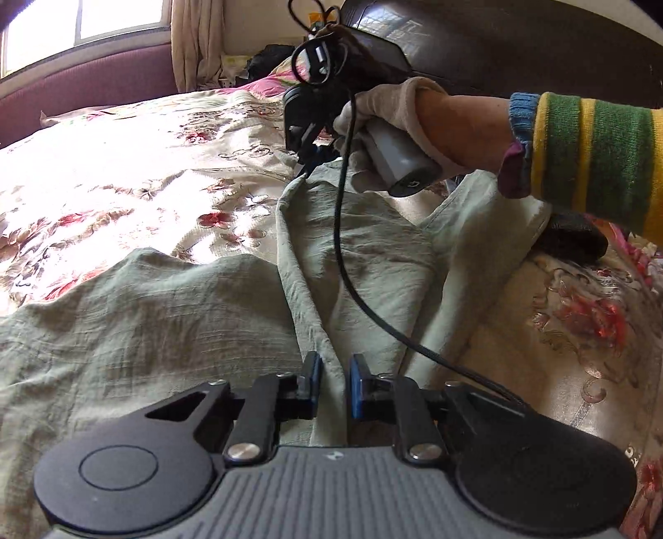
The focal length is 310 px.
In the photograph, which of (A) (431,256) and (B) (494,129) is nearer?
(B) (494,129)

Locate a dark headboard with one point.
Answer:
(518,45)

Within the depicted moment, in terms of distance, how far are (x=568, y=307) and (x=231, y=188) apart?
398 mm

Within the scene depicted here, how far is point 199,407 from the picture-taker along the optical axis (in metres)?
0.074

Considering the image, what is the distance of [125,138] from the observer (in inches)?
19.04

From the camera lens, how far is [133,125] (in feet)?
1.820

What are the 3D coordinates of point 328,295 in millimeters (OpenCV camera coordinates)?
(-3, 6, 210)

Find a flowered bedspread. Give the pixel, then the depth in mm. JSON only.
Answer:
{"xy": [124, 166], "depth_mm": 378}

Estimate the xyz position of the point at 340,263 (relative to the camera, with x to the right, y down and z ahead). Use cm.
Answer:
(0.6, -1.6, 21.6)

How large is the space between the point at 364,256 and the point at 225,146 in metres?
0.408

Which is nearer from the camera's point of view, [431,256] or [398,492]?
[398,492]

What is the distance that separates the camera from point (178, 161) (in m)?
0.408

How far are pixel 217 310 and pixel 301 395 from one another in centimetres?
9.7

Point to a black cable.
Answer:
[338, 249]

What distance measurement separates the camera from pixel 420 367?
16.6 centimetres

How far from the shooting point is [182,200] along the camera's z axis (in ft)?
1.029

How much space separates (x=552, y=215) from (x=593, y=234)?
0.224 feet

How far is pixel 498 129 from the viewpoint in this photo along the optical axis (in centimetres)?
15.9

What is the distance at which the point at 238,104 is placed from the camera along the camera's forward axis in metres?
0.661

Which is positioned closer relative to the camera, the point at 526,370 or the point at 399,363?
the point at 399,363

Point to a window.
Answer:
(83,24)
